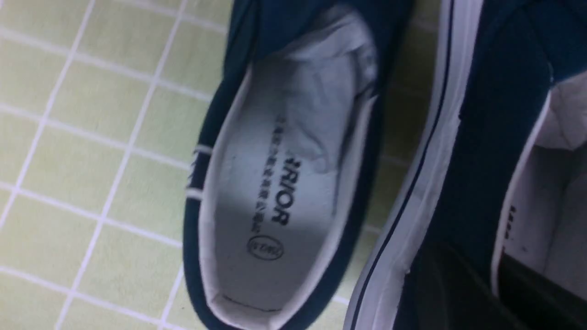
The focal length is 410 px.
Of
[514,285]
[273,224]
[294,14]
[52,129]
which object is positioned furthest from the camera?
[52,129]

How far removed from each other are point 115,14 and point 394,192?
182mm

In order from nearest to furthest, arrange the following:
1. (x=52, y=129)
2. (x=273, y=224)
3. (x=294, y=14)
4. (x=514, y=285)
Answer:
(x=514, y=285) < (x=294, y=14) < (x=273, y=224) < (x=52, y=129)

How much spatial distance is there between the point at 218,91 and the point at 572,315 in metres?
0.134

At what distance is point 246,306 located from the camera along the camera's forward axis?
0.490 feet

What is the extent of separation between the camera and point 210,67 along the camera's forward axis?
0.751ft

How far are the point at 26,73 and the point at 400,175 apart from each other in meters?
0.210

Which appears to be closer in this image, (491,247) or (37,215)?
(491,247)

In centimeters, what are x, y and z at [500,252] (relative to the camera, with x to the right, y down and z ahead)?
(4.9, 2.0, 9.9)

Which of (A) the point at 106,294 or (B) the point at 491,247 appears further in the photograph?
(A) the point at 106,294

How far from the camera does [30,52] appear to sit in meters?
0.226

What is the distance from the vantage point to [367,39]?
170 millimetres

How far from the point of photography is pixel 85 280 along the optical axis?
0.213 meters

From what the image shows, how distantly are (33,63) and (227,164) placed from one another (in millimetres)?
127

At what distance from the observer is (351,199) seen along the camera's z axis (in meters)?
0.161

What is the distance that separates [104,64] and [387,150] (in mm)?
161

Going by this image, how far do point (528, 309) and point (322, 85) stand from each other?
13.1cm

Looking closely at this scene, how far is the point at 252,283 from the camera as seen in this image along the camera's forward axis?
0.177 meters

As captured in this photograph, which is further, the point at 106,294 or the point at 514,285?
the point at 106,294

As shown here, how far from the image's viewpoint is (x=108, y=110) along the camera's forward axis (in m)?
0.224

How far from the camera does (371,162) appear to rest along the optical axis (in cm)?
16.5

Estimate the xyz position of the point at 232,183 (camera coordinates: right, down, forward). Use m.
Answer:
(-0.030, 0.006, 0.195)

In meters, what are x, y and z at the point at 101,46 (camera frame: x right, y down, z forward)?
(-0.106, -0.068, 0.228)
